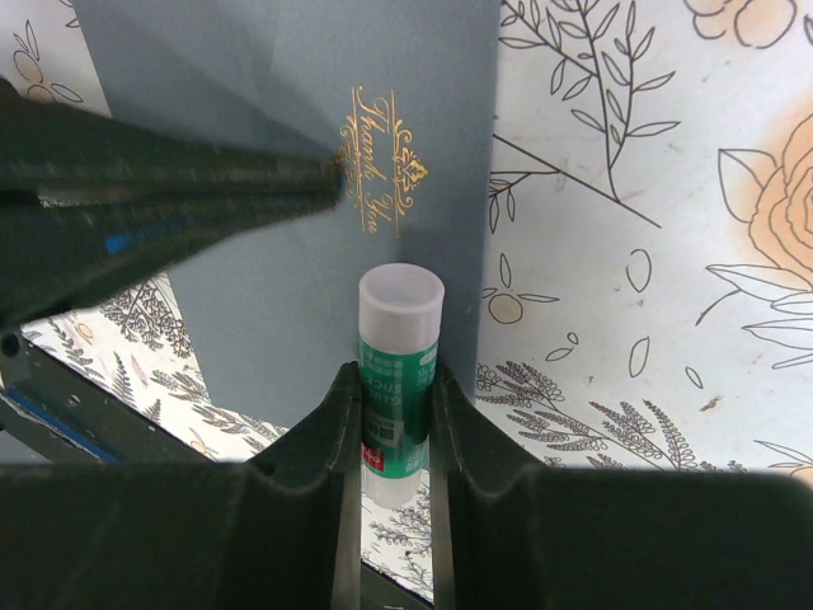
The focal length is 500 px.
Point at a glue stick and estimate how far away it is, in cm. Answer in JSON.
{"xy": [399, 295], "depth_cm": 11.0}
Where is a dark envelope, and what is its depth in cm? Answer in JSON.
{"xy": [388, 81], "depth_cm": 10.7}
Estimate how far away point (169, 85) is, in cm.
12.9
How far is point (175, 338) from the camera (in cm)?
19.4
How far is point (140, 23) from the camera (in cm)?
12.2
